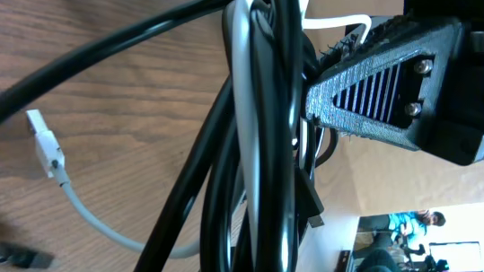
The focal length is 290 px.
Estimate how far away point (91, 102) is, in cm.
19.9
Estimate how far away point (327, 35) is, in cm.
87.6
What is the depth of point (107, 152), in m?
0.20
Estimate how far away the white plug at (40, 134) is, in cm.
16.6
